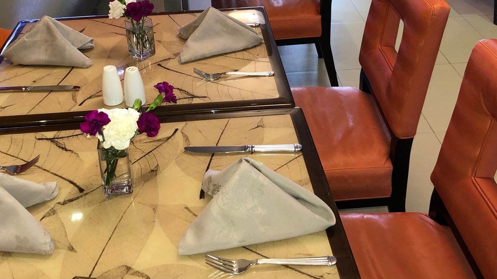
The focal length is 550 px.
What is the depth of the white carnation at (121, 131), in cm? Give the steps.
Edges: (118, 108), (118, 150)
Actual size ≈ 7.2 cm
Size in the image = 150 − 108 = 42 px
Depth = focal length × actual size / size in the image = 550 × 7.2 / 42 = 94.3 cm
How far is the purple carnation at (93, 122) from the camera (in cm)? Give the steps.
Edges: (101, 111), (88, 134)
Actual size ≈ 4.5 cm
Size in the image = √((101 − 88)² + (134 − 111)²) = 26 px
Depth = focal length × actual size / size in the image = 550 × 4.5 / 26 = 95.2 cm
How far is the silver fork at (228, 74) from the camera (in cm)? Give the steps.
Edges: (194, 72), (274, 75)
Actual size ≈ 20.3 cm
Size in the image = √((274 − 194)² + (75 − 72)²) = 80 px
Depth = focal length × actual size / size in the image = 550 × 20.3 / 80 = 139.6 cm
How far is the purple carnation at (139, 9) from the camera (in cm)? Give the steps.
Edges: (124, 10), (152, 10)
Actual size ≈ 7.1 cm
Size in the image = 152 − 124 = 28 px
Depth = focal length × actual size / size in the image = 550 × 7.1 / 28 = 139.5 cm
